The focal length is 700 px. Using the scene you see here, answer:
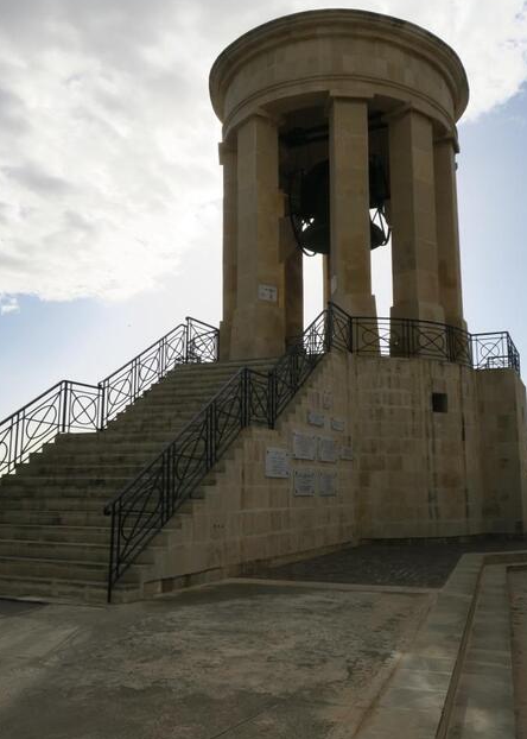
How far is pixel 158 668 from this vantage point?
4970 millimetres

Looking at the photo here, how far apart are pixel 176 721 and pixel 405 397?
12.5 meters

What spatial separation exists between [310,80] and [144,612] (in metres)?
15.7

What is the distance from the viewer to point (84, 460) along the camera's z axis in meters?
11.7

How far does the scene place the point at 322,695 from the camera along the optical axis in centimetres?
435

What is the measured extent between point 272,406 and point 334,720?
8.03 metres

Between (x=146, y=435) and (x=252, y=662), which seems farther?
(x=146, y=435)

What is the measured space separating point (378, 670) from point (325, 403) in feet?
29.1

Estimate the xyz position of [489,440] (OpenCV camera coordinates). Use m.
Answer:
(5.51, 1.72, 17.26)

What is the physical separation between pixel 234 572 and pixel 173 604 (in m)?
2.50

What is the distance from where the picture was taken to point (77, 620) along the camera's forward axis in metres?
6.64

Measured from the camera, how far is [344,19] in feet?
60.9

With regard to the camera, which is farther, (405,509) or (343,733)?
(405,509)

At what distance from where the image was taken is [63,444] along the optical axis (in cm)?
1247

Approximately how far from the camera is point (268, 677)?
4730 mm

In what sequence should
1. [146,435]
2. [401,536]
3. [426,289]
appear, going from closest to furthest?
[146,435] < [401,536] < [426,289]

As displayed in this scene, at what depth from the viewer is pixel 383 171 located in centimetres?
2189

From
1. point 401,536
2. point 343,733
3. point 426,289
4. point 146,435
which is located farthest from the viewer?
point 426,289

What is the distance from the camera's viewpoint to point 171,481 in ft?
32.3

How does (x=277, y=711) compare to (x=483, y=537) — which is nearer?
(x=277, y=711)

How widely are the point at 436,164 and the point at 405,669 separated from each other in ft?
61.9

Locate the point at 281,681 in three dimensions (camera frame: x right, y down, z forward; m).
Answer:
(0.12, 2.05, 4.65)

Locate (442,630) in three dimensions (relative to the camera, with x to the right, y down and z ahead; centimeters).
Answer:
(151, 220, 599)
